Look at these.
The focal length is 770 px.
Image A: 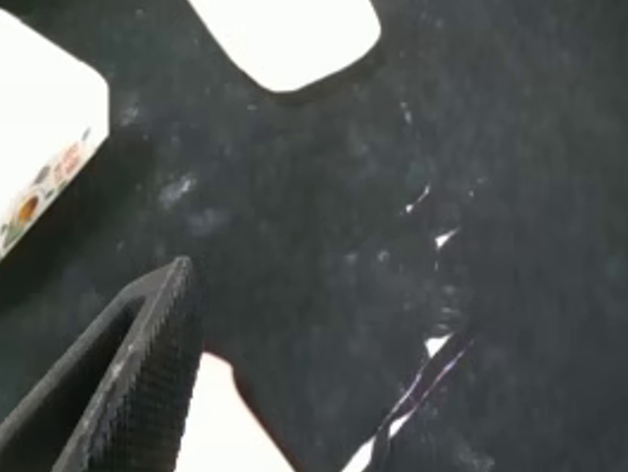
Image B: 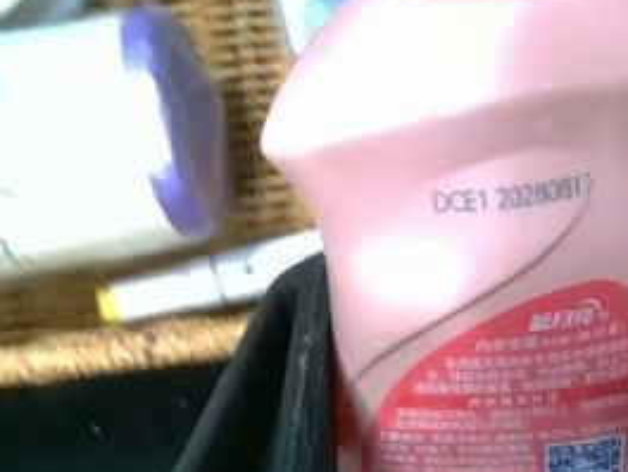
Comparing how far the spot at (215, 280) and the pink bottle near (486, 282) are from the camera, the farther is the spot at (215, 280).
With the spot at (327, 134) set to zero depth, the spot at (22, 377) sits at ten centimetres.
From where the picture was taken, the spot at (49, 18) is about twenty-five centimetres away.
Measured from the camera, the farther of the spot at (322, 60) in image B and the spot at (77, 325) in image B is the spot at (77, 325) in image B.
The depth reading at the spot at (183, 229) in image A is twenty-nine centimetres.
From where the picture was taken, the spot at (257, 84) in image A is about thirty-two centimetres away.
